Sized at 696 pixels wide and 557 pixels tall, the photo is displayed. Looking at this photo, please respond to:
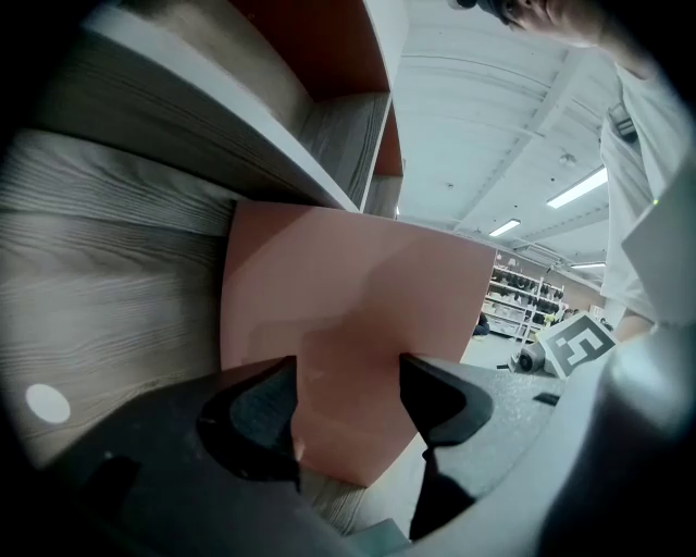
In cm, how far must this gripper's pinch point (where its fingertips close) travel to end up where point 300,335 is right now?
4.5

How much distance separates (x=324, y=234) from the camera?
10.9 cm

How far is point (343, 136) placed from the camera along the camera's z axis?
0.189 m

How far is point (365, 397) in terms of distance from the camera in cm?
10.4

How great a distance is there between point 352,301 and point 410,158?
305.0cm

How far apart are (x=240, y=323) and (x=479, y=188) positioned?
3.576 m

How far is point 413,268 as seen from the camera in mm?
98

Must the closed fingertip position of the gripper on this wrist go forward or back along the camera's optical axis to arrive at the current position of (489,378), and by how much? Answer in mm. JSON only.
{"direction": "back", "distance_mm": 64}

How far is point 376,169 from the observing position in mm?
398

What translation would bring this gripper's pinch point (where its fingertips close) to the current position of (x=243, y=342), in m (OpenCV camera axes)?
(-0.100, 0.004, 0.011)

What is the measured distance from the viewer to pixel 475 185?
223.1cm

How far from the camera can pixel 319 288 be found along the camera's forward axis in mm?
110

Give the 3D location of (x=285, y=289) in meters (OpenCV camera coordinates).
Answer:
(-0.047, 0.010, 0.114)

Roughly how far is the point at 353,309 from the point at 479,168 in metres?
3.083

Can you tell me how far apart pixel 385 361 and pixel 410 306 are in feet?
0.136

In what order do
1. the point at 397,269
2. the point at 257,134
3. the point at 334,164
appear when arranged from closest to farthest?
the point at 257,134, the point at 397,269, the point at 334,164

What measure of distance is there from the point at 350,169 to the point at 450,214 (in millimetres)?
4421

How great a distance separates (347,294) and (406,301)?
0.038 m

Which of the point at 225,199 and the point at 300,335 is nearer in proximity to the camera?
the point at 300,335

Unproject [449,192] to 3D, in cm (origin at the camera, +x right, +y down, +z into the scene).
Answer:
(194.7, -165.1, 272.2)

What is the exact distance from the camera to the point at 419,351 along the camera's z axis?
3.88 inches

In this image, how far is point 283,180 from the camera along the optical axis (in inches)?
4.01

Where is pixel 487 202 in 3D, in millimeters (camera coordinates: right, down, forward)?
(2681, -1432, 2488)

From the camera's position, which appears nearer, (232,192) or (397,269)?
(397,269)

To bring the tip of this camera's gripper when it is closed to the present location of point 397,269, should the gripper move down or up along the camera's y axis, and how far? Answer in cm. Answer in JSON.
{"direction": "up", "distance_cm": 5.8}

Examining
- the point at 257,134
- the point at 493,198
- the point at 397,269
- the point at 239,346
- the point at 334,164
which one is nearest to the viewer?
the point at 257,134

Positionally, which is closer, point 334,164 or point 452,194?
point 334,164
